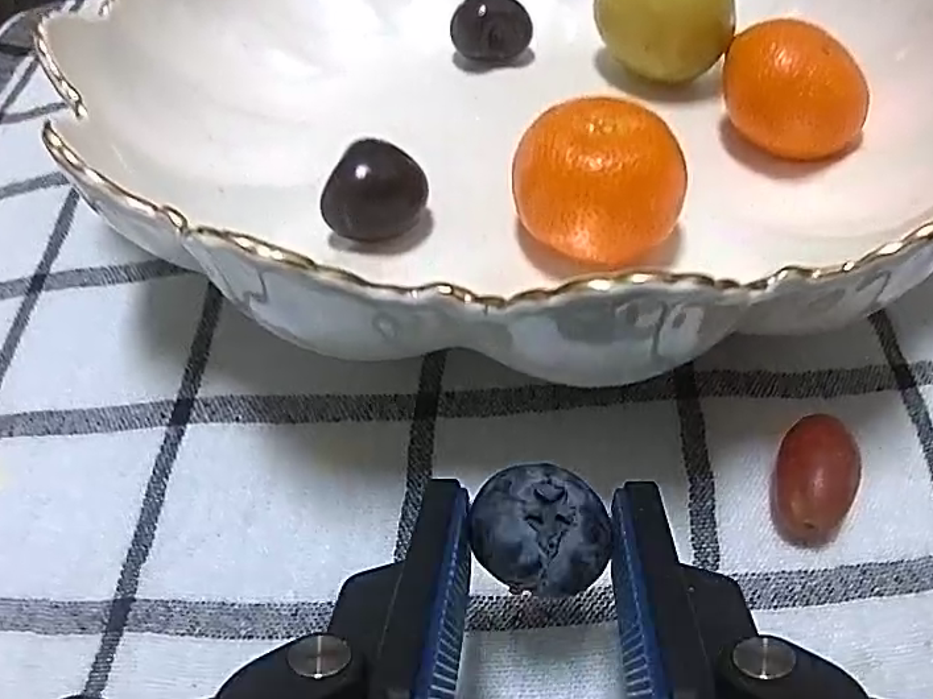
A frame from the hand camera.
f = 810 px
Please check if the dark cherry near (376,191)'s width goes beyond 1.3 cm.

yes

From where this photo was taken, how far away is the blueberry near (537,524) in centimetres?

11.5 cm

